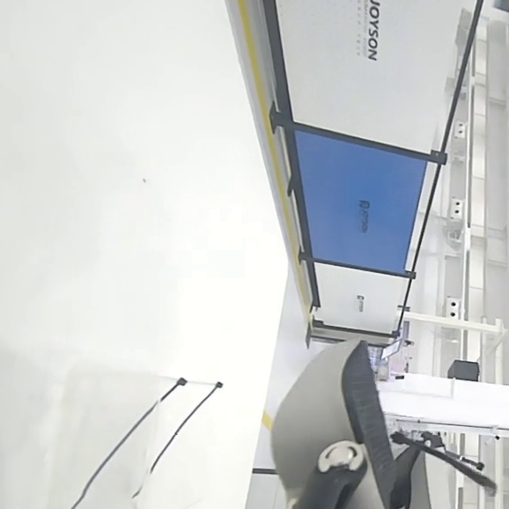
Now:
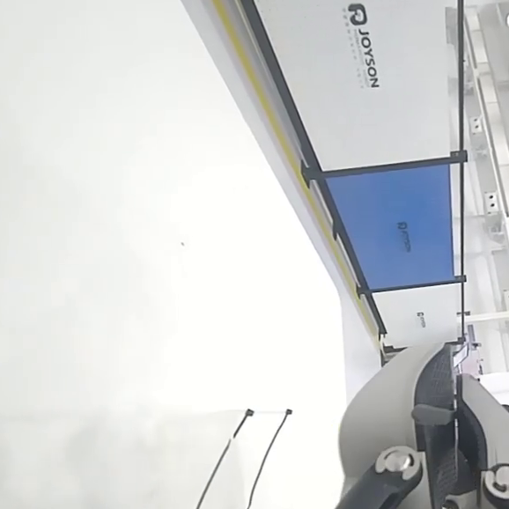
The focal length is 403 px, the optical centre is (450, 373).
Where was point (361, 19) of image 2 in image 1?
out of view
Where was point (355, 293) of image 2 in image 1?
[296, 258]
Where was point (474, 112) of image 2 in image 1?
[461, 117]
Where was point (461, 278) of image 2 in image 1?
[410, 274]
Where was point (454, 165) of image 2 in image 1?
[432, 164]
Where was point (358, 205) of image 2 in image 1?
[323, 169]
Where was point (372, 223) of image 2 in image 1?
[332, 192]
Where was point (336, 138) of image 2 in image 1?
[317, 94]
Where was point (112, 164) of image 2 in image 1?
[93, 79]
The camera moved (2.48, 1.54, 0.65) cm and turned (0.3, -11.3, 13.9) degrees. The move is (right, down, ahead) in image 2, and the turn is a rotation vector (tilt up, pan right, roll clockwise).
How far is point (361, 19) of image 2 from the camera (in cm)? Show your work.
In image 1: out of view, so can't triangulate
Depth ~ 164.1 cm
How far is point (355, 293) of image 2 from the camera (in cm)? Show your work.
In image 1: (296, 258)
Lens distortion: small
With the camera's turn undone = (296, 258) rotated by (-0.3, 11.3, -13.9) degrees = (360, 296)
Shift in x = 360 - 355 = 5 px, too small to triangulate
Depth ~ 373.6 cm
